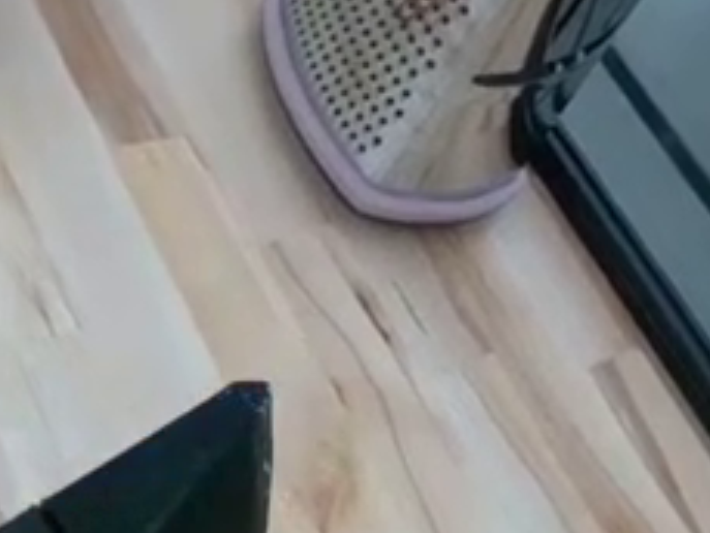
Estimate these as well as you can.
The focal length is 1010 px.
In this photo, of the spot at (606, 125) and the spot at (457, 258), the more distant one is the spot at (606, 125).
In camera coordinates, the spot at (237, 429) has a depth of 9 centimeters.
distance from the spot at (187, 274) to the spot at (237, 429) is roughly 34 centimeters
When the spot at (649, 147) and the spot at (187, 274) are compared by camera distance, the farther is the spot at (649, 147).
